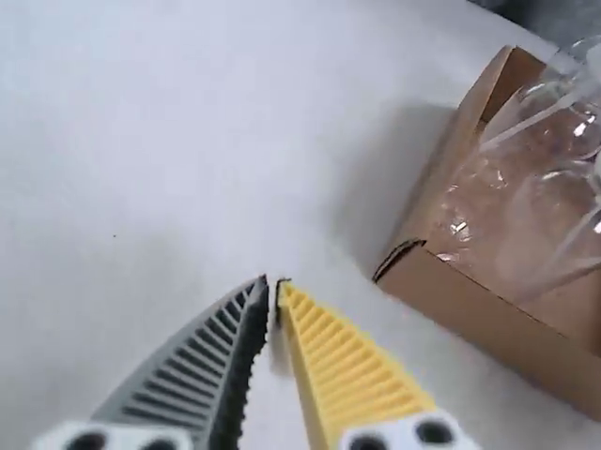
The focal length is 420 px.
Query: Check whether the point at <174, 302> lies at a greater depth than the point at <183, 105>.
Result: no
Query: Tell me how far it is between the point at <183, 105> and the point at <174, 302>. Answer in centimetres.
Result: 11.8
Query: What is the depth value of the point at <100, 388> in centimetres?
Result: 17.4
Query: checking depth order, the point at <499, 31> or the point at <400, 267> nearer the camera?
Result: point at <400, 267>
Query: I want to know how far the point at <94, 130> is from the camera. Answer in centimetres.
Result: 22.8
